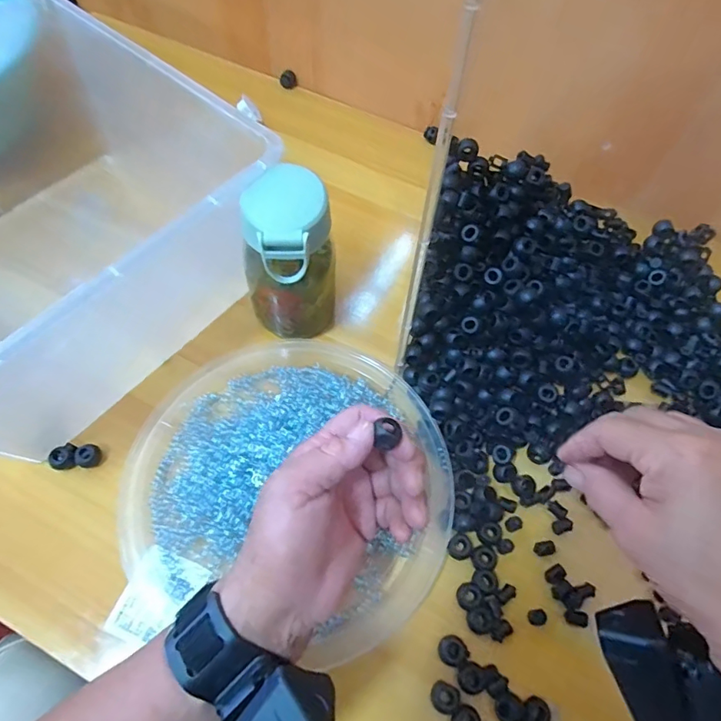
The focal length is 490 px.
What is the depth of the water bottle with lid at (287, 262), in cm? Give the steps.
Endpoints: (281, 162), (296, 338)
Actual size ~ 13.6 cm
Apparent size = sqrt((296 - 281)**2 + (338 - 162)**2) = 177 px
Distance = focal length * actual size / apparent size = 490 * 13.6 / 177 = 37.6 cm
